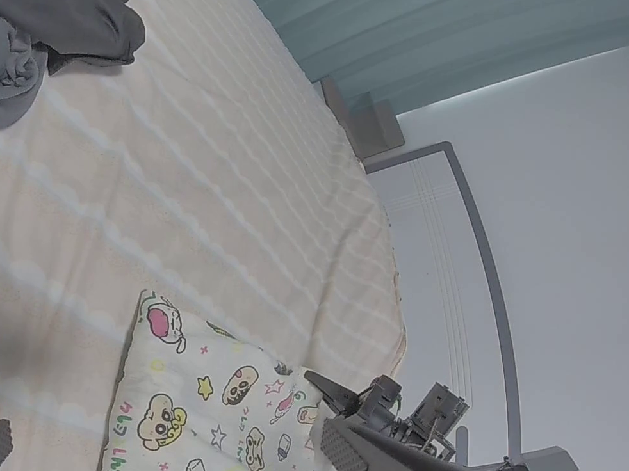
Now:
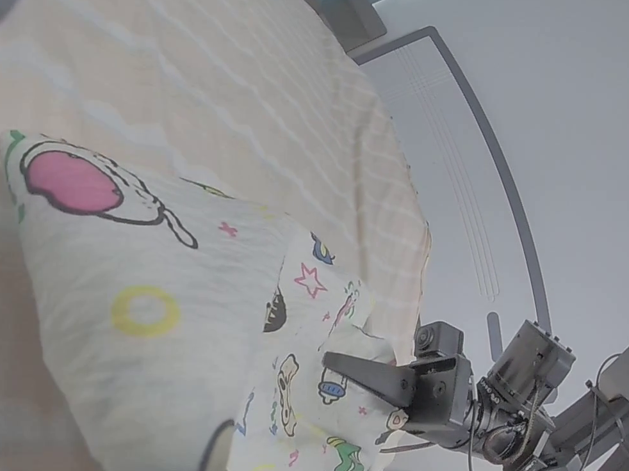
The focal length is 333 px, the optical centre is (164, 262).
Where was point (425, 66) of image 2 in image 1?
[435, 179]
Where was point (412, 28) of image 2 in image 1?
[429, 142]
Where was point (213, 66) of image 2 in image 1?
[178, 165]
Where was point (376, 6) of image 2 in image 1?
[399, 117]
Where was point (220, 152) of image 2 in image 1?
[157, 233]
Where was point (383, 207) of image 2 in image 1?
[355, 307]
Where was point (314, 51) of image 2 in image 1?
[318, 155]
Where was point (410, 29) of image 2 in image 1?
[427, 142]
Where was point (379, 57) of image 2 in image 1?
[392, 167]
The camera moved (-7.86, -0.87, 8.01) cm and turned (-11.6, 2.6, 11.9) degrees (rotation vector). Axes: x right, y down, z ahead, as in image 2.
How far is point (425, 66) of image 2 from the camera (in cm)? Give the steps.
Same point in image 1: (435, 179)
Lens distortion: too large to triangulate
Estimated depth ≈ 102.3 cm
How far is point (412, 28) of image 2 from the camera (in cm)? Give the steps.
Same point in image 1: (429, 142)
Lens distortion: too large to triangulate
Estimated depth ≈ 107.0 cm
